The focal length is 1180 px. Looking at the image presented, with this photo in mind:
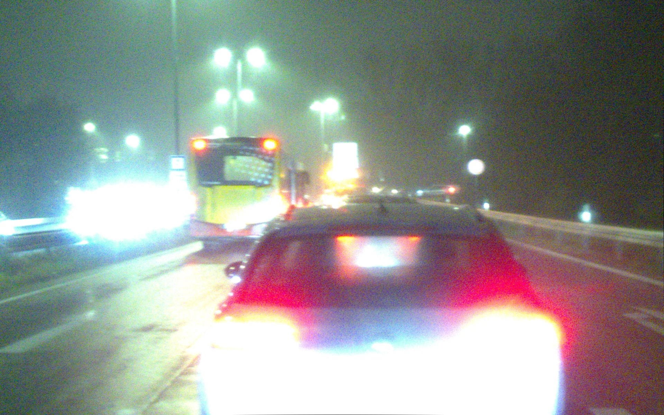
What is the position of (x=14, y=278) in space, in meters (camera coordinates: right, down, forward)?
(-5.61, 1.33, 21.09)

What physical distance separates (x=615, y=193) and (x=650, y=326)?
32898 mm

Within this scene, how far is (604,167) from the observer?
157 ft

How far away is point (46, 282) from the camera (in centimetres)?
2078

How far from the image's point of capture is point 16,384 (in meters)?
9.65

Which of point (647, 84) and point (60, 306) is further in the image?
point (647, 84)

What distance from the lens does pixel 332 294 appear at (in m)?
5.13

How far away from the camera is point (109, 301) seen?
659 inches

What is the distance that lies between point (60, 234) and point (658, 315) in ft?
47.2

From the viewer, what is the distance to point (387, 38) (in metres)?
5.23

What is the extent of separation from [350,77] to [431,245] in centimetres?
86

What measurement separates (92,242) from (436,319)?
24.9 m

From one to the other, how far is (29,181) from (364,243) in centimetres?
6590

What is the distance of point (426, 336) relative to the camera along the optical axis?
503 cm

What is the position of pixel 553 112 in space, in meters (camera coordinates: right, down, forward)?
(13.73, -5.54, 72.59)

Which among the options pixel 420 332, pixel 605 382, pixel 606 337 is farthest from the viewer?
pixel 606 337

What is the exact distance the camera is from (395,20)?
5.20 m

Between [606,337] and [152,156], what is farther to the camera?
[152,156]

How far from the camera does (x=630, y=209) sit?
146 feet

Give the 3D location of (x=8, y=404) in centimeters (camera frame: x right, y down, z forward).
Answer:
(-236, 147, 873)

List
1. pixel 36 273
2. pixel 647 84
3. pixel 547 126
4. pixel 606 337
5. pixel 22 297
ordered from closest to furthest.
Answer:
pixel 606 337 → pixel 22 297 → pixel 36 273 → pixel 647 84 → pixel 547 126

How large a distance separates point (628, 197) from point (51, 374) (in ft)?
127
